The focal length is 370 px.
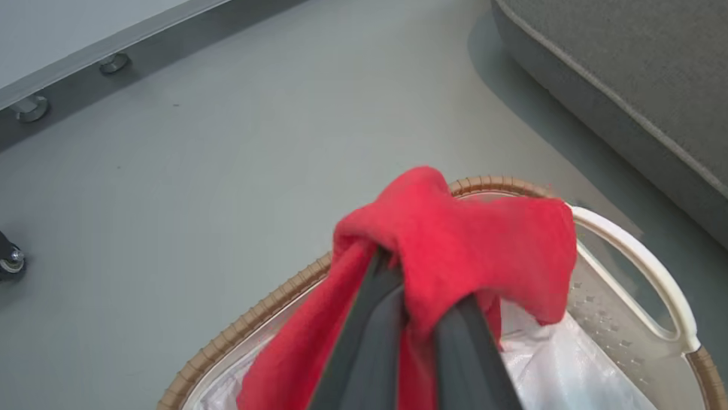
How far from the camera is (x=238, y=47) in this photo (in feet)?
1.696

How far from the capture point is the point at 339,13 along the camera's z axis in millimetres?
538

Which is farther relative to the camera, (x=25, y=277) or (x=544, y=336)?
(x=25, y=277)

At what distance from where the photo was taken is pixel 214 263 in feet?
1.273

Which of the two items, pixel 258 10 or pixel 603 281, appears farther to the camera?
pixel 258 10

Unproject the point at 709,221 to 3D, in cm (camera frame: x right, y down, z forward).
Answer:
(32.0, 1.6, 29.7)

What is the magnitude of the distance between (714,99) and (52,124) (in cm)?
68.7

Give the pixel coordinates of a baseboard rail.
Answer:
[150,35]

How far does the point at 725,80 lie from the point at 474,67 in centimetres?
29.8

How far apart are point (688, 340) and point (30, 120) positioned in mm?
684

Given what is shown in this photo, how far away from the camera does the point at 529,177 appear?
408 mm

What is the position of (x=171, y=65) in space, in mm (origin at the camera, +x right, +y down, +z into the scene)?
(-256, -187, 507)

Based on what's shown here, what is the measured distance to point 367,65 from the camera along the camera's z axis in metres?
0.493

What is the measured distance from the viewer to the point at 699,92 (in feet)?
0.796

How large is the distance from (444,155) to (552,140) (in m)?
0.139

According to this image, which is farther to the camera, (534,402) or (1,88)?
(1,88)

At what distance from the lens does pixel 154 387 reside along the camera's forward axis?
1.121 feet

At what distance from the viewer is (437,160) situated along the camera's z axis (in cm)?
42.6

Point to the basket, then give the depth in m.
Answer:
(240,329), 0.216 m
